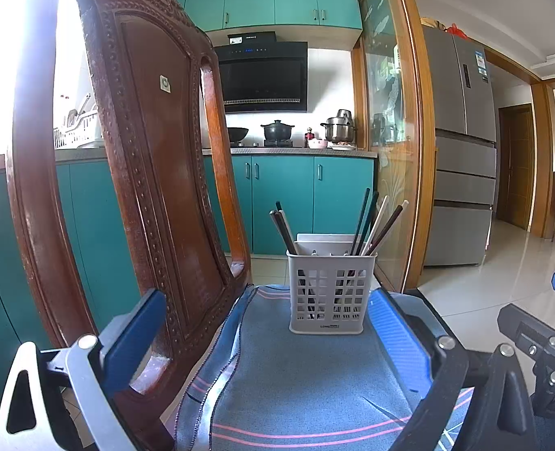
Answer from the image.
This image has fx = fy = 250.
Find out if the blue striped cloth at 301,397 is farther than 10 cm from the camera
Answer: yes
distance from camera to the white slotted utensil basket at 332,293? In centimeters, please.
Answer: about 39.3 cm
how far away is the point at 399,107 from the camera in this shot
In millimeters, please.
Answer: about 1156 mm
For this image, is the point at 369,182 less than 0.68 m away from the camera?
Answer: no
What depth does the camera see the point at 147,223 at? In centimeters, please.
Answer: about 23.0 cm
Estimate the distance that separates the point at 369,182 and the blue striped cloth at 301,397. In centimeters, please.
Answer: about 157.1 cm
